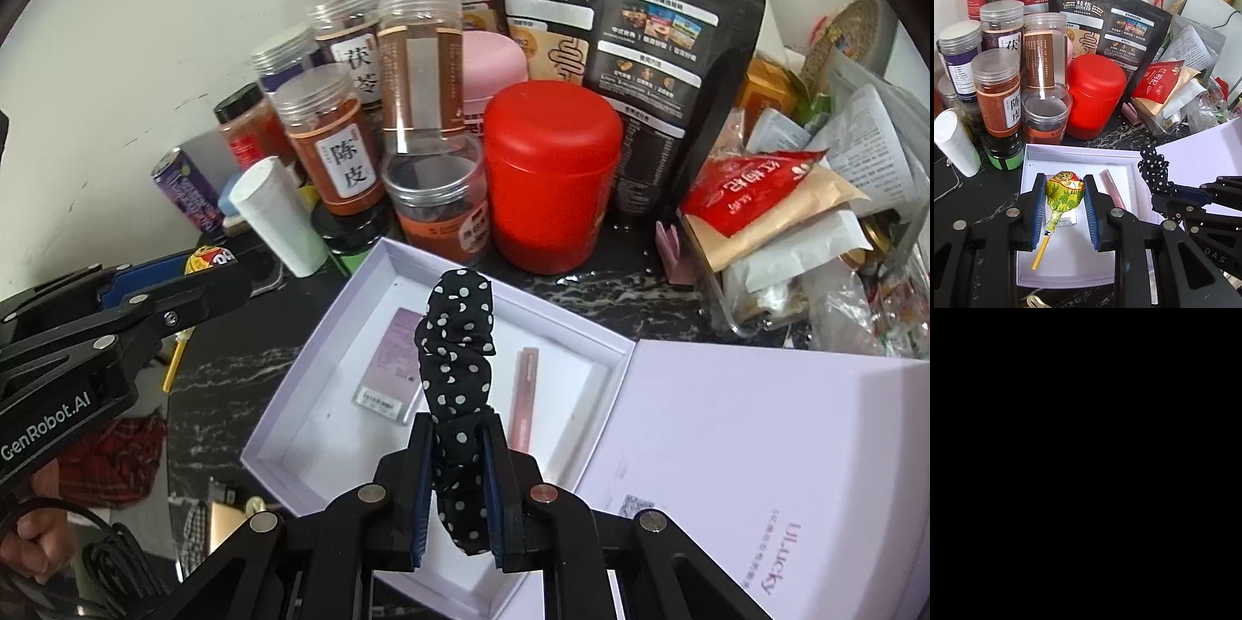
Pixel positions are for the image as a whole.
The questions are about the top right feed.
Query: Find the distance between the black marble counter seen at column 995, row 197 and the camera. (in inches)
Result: 10.9 in
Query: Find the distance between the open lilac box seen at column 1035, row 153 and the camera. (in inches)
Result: 11.8 in
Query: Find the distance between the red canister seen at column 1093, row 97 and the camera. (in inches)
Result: 10.4 in
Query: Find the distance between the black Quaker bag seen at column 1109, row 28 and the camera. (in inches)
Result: 11.0 in
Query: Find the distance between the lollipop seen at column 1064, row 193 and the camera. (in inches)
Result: 4.2 in
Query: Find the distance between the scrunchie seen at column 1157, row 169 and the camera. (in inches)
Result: 6.1 in
